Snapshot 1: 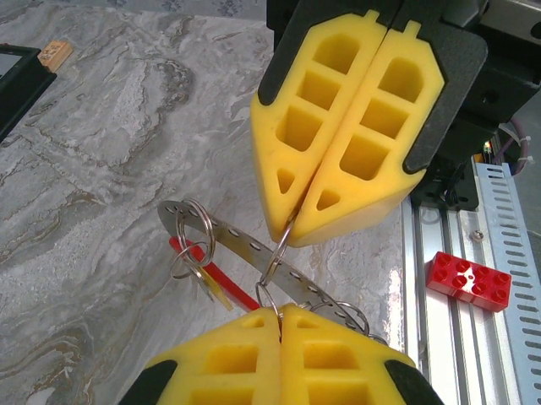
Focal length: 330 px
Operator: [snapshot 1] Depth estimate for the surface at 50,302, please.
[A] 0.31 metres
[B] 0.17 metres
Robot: A
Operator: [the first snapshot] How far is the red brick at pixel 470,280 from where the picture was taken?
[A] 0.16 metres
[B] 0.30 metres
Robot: B
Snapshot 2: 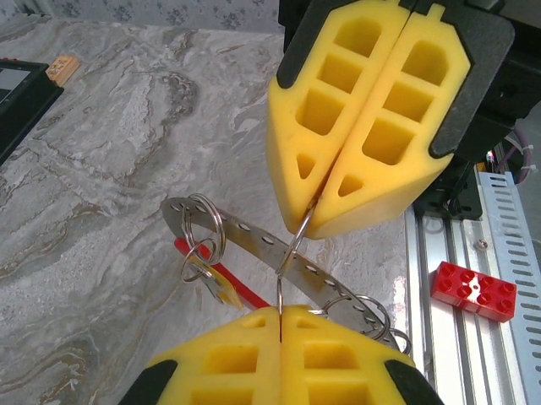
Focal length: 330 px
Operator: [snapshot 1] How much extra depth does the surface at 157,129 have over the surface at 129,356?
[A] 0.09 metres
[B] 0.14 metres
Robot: B
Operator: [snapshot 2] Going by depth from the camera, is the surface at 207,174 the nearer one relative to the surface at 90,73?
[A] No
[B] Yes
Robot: B
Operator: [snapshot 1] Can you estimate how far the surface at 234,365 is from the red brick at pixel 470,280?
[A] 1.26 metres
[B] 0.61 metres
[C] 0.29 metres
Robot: C
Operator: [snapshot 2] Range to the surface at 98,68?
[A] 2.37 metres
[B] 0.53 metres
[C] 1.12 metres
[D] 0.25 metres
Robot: B
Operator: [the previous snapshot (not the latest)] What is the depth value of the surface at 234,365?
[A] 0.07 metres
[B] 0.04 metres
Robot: A
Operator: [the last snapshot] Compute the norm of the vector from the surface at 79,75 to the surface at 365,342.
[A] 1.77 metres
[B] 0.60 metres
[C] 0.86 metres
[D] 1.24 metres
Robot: B
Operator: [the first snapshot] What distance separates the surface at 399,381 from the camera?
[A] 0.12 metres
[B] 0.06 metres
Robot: B
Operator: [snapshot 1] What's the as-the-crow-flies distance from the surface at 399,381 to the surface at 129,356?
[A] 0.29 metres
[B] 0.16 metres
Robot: A
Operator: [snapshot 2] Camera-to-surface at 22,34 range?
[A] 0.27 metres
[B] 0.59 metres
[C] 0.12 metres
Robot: B
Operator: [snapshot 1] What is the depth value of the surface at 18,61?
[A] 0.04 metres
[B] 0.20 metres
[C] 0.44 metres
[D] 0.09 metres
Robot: C
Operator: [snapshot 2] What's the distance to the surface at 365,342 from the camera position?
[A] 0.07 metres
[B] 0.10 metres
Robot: A
